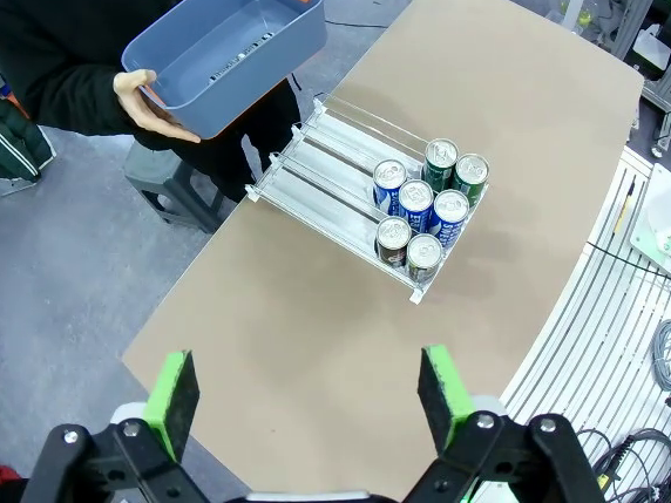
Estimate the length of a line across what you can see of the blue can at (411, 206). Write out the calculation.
Actual size ≈ 4.7 cm
Opposite edges: (399, 206), (431, 206)
Size in pixels = 431 - 399 = 32 px
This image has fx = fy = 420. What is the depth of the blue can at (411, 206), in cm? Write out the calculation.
Distance = focal length · actual size / size in pixels = 420 · 4.7 / 32 = 61.7 cm
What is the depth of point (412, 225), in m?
0.66
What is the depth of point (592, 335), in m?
0.71
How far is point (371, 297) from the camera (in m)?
0.71
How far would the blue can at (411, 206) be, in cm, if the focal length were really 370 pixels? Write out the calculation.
Distance = focal length · actual size / size in pixels = 370 · 4.7 / 32 = 54.3 cm
